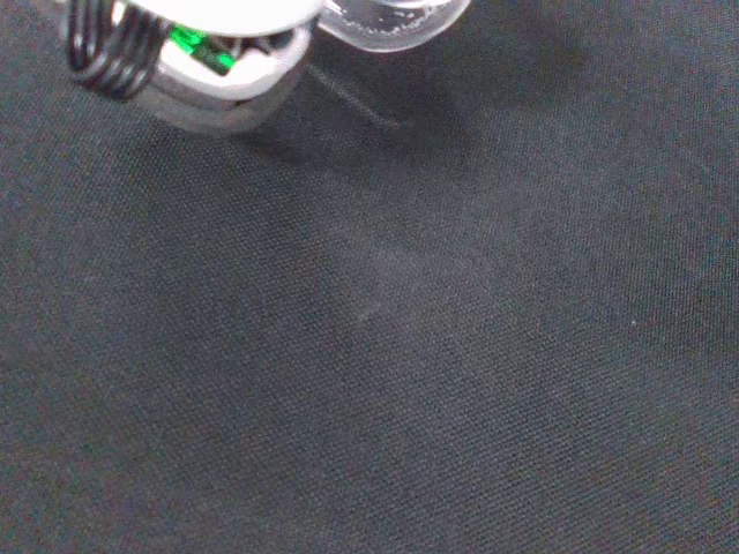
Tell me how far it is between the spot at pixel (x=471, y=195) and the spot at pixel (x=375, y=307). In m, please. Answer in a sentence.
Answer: The spot at pixel (x=375, y=307) lies at a distance from the spot at pixel (x=471, y=195) of about 0.031 m.
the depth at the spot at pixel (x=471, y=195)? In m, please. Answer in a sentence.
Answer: Looking through the camera, the spot at pixel (x=471, y=195) is about 0.136 m away.
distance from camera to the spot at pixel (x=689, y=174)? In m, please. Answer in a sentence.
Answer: The camera sees the spot at pixel (x=689, y=174) at a depth of 0.148 m.
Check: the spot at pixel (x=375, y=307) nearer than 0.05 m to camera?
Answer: no
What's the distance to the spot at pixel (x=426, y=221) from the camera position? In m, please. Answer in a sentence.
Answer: The camera's distance to the spot at pixel (x=426, y=221) comes out to 0.132 m.
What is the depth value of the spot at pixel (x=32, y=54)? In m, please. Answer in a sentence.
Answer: From the viewpoint of this photo, the spot at pixel (x=32, y=54) is 0.128 m away.
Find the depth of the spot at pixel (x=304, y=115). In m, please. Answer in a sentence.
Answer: Looking through the camera, the spot at pixel (x=304, y=115) is about 0.135 m away.
